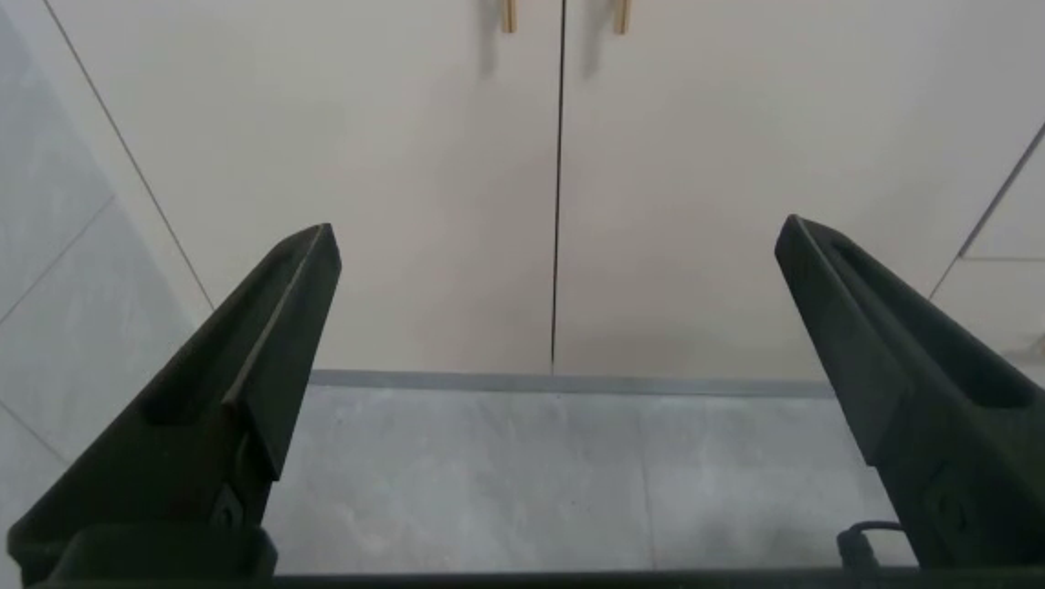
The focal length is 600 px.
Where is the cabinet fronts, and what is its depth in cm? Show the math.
Location: (757, 116)
Edges: (565, 155), (1020, 155)
Size in the image = 1020 - 565 = 455 px
True size ≈ 37.7 cm
Depth = focal length * true size / size in the image = 600 * 37.7 / 455 = 49.7 cm
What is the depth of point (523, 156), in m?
0.516
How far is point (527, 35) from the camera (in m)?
0.443
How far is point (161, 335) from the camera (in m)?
0.637
